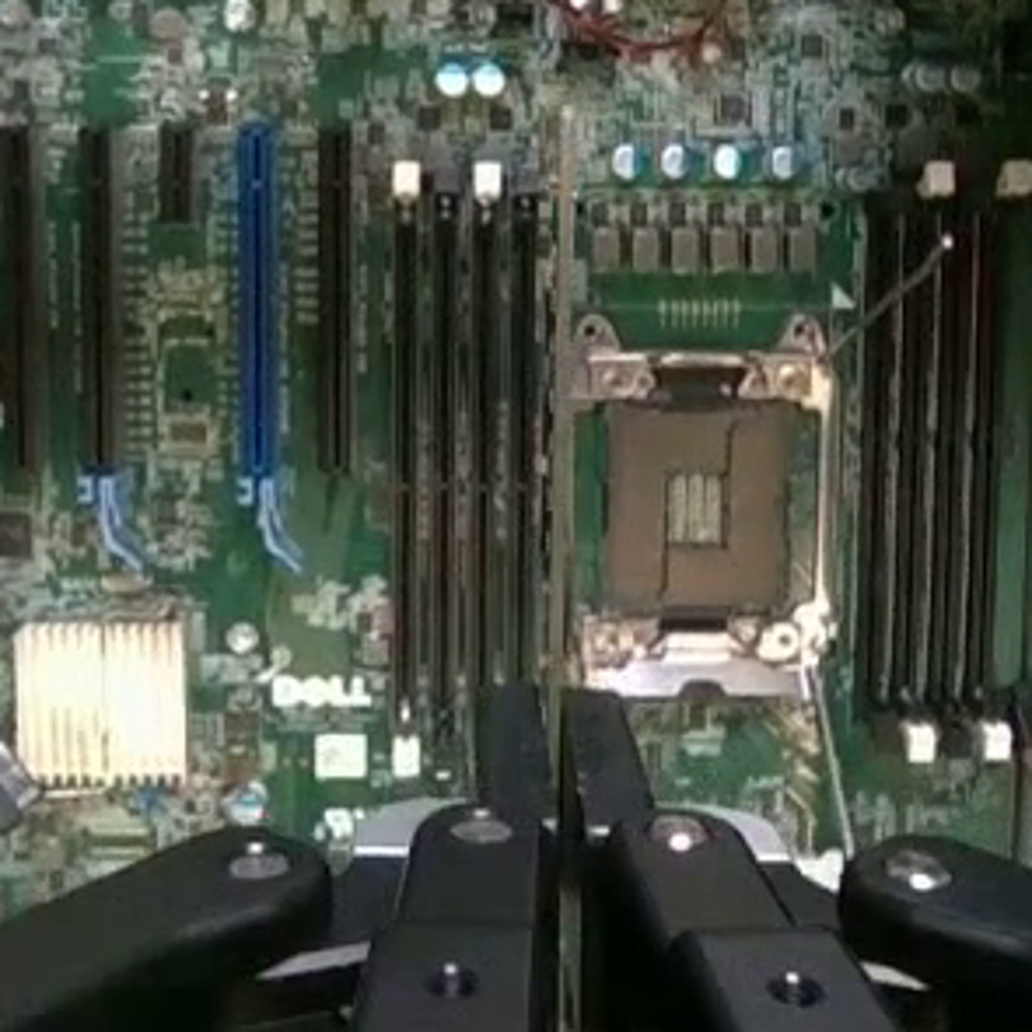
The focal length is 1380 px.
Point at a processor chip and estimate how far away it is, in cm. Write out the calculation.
Position in the image: (697, 474)
Edges: (703, 411), (703, 617)
Span in pixels = 617 − 411 = 206 px
True span ≈ 5.6 cm
Distance from the camera = focal length × true span / span in pixels = 1380 × 5.6 / 206 = 37.5 cm
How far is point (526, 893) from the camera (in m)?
0.098
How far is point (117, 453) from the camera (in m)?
0.358
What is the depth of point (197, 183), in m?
0.360
